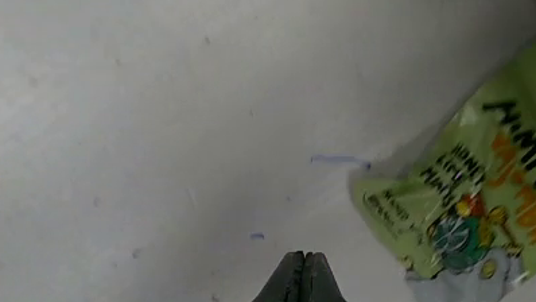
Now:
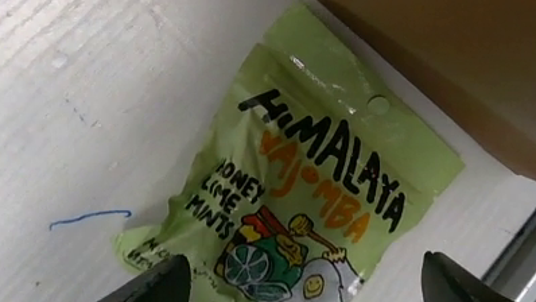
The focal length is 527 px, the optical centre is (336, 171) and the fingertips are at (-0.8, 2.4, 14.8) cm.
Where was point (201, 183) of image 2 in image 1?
[437, 157]
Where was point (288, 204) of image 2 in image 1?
[496, 195]
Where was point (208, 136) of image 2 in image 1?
[451, 122]
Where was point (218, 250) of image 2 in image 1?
[436, 215]
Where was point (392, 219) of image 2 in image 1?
out of view
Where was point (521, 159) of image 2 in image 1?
out of view
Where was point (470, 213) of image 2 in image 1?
out of view
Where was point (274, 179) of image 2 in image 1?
[493, 172]
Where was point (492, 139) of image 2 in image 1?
out of view
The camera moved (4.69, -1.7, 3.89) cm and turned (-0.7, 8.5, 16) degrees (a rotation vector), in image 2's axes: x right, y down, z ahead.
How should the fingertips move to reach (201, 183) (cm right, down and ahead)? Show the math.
Same point in image 1: (437, 157)
Lens distortion: small
Without the rotation = (437, 157) rotated by (0.7, -8.5, -16) degrees = (350, 135)
Parallax in x = 350 - 201 = 149 px
Pixels from centre = 350 - 336 = 14 px
Depth = (focal length * move right - pixels from centre * move ahead) / parallax = (527 * 4.69 - 14 * 3.89) / 149 = (2471.63 - 54.46) / 149 = 2417.17 / 149 = 16.2 cm
Right of the camera = (x - centre x) * depth / focal length = (201 - 336) * 16.2 / 527 = -4.1 cm
Down from the camera = (y - centre y) * depth / focal length = (183 - 171) * 16.2 / 527 = 0.4 cm
Offset = (right, down, depth) - fingertips = (-4.1, 0.4, 16.2) - (-0.8, 2.4, 14.8) = (-3.3, -2.0, 1.4) cm
If I closed now, would that point be between the fingertips? no
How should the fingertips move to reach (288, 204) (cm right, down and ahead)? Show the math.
Same point in image 1: (496, 195)
Lens distortion: small
Without the rotation = (496, 195) rotated by (0.7, -8.5, -16) degrees = (414, 155)
Parallax in x = 414 - 288 = 126 px
Pixels from centre = 414 - 336 = 78 px
Depth = (focal length * move right - pixels from centre * move ahead) / parallax = (527 * 4.69 - 78 * 3.89) / 126 = (2471.63 - 303.42) / 126 = 2168.21 / 126 = 17.2 cm
Right of the camera = (x - centre x) * depth / focal length = (288 - 336) * 17.2 / 527 = -1.6 cm
Down from the camera = (y - centre y) * depth / focal length = (204 - 171) * 17.2 / 527 = 1.1 cm
Offset = (right, down, depth) - fingertips = (-1.6, 1.1, 17.2) - (-0.8, 2.4, 14.8) = (-0.8, -1.3, 2.4) cm
If I closed now, would that point be between the fingertips? no
